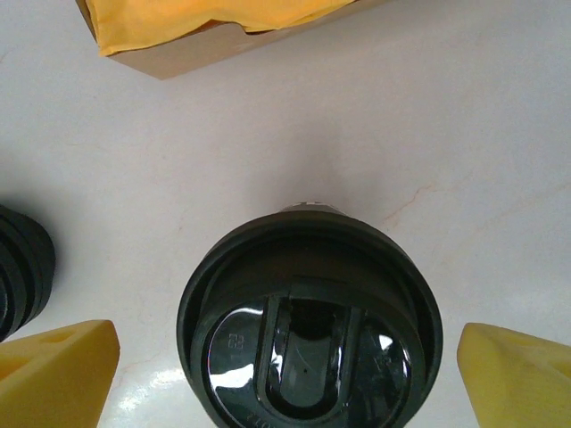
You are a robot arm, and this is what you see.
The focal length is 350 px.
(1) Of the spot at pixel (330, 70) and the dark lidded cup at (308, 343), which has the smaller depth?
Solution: the dark lidded cup at (308, 343)
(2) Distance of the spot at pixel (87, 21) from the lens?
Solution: 6.1 inches
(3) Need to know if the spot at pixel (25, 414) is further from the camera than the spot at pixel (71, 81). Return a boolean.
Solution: false
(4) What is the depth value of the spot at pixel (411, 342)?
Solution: 3.8 inches
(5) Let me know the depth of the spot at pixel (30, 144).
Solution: 8.9 inches
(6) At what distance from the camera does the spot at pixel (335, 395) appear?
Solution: 3.9 inches
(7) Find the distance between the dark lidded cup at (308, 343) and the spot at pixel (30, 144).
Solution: 9.1 inches
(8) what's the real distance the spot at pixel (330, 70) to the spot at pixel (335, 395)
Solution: 6.7 inches
